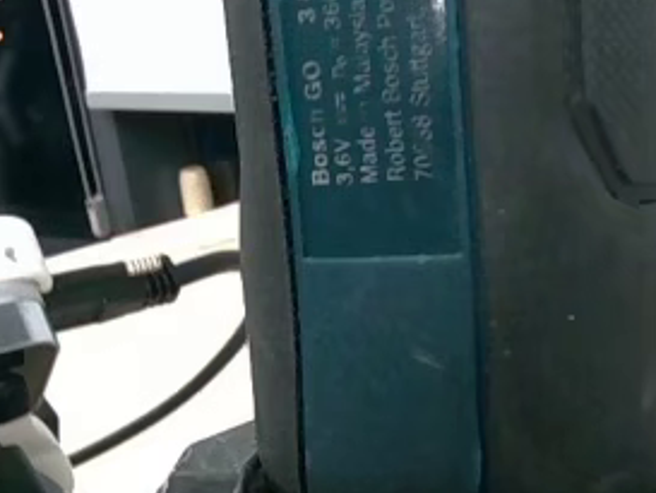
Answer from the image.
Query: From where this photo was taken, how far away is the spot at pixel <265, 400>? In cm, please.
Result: Looks like 7.5 centimeters.
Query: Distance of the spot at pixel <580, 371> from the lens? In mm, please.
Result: About 65 millimeters.
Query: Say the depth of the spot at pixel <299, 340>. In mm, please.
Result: Maybe 71 millimeters.
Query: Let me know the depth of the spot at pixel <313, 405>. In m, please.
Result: Roughly 0.071 meters from the viewpoint.
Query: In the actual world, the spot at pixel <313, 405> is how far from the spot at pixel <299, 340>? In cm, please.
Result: Close to 0.5 centimeters.
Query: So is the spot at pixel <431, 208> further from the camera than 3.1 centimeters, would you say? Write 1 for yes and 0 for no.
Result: 1
